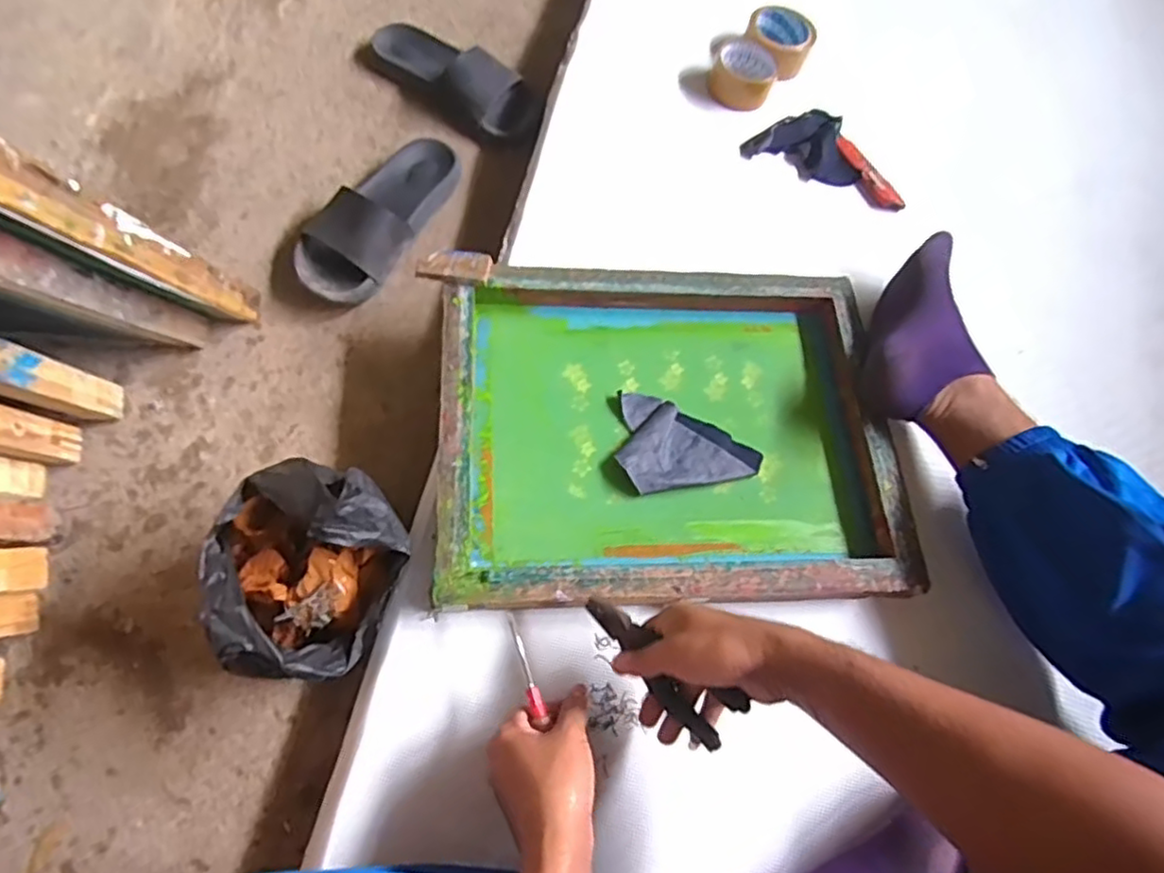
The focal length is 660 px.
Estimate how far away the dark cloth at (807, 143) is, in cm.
83.6
